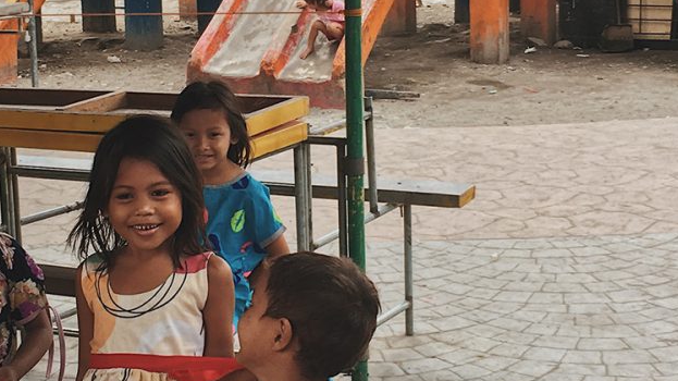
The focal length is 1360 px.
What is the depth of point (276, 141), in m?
4.47
